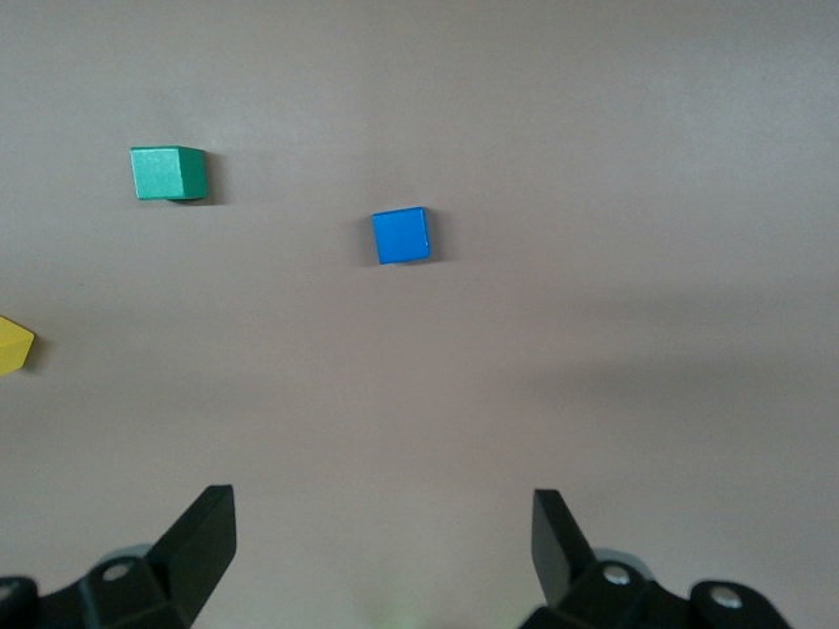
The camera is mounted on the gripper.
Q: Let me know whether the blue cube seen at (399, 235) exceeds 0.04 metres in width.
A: Yes.
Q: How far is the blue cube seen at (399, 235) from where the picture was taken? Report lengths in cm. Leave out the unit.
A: 50.1
